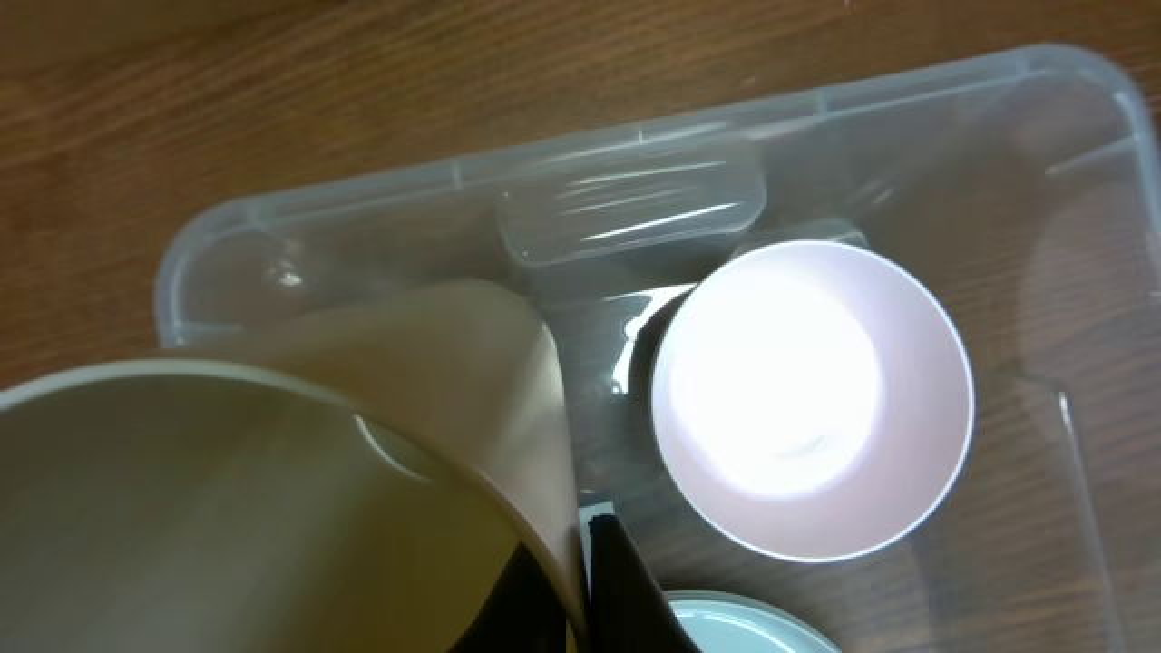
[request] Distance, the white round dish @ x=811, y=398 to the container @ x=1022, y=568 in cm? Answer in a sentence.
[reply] A string stretched from the white round dish @ x=811, y=398 to the container @ x=1022, y=568 would measure 16.6 cm.
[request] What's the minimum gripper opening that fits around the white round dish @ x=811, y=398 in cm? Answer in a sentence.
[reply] The real-world width of the white round dish @ x=811, y=398 is close to 12.0 cm.
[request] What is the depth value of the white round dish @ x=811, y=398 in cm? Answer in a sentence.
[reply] In this image, the depth of the white round dish @ x=811, y=398 is roughly 23.0 cm.
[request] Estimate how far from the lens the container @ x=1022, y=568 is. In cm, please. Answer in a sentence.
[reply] The distance between the lens and the container @ x=1022, y=568 is 28.7 cm.
